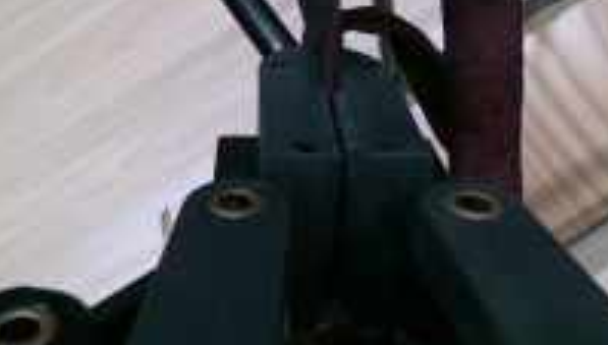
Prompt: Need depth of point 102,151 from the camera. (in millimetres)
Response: 347

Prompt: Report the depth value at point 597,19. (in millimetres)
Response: 305

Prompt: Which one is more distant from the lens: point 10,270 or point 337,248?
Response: point 10,270

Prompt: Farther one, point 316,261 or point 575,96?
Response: point 575,96

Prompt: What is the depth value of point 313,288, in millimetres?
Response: 90

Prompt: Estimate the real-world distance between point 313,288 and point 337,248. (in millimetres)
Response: 6

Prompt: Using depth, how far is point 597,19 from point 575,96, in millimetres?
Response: 40

